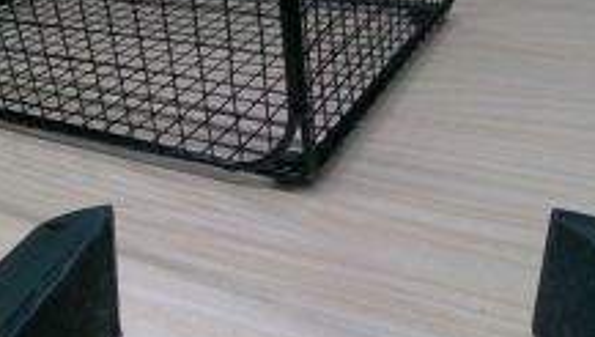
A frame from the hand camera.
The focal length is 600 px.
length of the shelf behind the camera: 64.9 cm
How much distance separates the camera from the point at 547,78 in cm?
30.4 centimetres
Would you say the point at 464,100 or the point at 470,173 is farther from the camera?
the point at 464,100
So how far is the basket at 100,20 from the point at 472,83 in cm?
25.2 centimetres
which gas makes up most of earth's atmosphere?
nitrogen
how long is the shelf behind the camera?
64.9 cm
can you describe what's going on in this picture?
a black wire mesh container sits on a pale, wood-look surface, with one of its corners pointing toward the camera. two dark gripper fingers poke in at the lower left and lower right, with nothing held between them.
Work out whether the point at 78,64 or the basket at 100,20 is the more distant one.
the basket at 100,20
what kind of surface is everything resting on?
it's a light surface with a wood-grain look.
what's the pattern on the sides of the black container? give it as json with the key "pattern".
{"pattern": "criss-cross wire mesh"}
